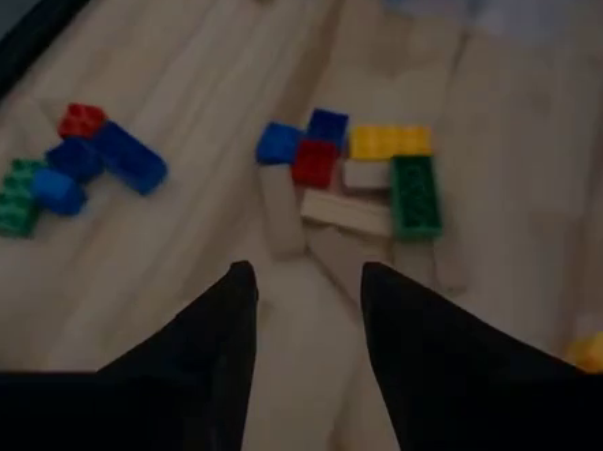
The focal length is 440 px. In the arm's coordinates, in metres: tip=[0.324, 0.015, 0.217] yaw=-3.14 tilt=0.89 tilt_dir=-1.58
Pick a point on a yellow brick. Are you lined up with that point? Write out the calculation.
Yellow brick: pixel (377, 142)
Where the gripper would land if it went straight down: (282, 404)
Offset right in the picture ≈ 0.079 m
Offset up in the picture ≈ 0.197 m
Picture right, in the arm's axes = (cos(yaw), sin(yaw)) = (cos(-3.14), sin(-3.14)) = (-1.000, -0.002)
Picture up, in the arm's axes = (-sin(yaw), cos(yaw)) = (0.002, -1.000)
Move = offset right × picture right + offset up × picture up = 0.079 × (-1.000, -0.002) + 0.197 × (0.002, -1.000) = (-0.079, -0.197) m
Target = tip + move = (0.324, 0.015) + (-0.079, -0.197) = (0.245, -0.182) m
Distance to move = √((-0.079)² + (-0.197)²) = 0.212 m
Lined up (within 0.02 m)? 0.212 ≥ 0.02, so no
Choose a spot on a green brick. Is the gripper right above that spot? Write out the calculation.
Green brick: pixel (414, 185)
Where the gripper would land if it went straight down: (282, 404)
Offset right in the picture ≈ 0.097 m
Offset up in the picture ≈ 0.144 m
Picture right, in the arm's axes = (cos(yaw), sin(yaw)) = (cos(-3.14), sin(-3.14)) = (-1.000, -0.002)
Picture up, in the arm's axes = (-sin(yaw), cos(yaw)) = (0.002, -1.000)
Move = offset right × picture right + offset up × picture up = 0.097 × (-1.000, -0.002) + 0.144 × (0.002, -1.000) = (-0.097, -0.144) m
Target = tip + move = (0.324, 0.015) + (-0.097, -0.144) = (0.227, -0.129) m
Distance to move = √((-0.097)² + (-0.144)²) = 0.174 m
Lined up (within 0.02 m)? 0.174 ≥ 0.02, so no
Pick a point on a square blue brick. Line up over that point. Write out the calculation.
Square blue brick: pixel (280, 138)
Where the gripper would land if it went straight down: (282, 404)
Offset right in the picture ≈ -0.002 m
Offset up in the picture ≈ 0.202 m
Picture right, in the arm's axes = (cos(yaw), sin(yaw)) = (cos(-3.14), sin(-3.14)) = (-1.000, -0.002)
Picture up, in the arm's axes = (-sin(yaw), cos(yaw)) = (0.002, -1.000)
Move = offset right × picture right + offset up × picture up = -0.002 × (-1.000, -0.002) + 0.202 × (0.002, -1.000) = (0.002, -0.202) m
Target = tip + move = (0.324, 0.015) + (0.002, -0.202) = (0.326, -0.187) m
Distance to move = √(0.002² + (-0.202)²) = 0.202 m
Lined up before moving (within 0.02 m)? 0.202 ≥ 0.02, so no
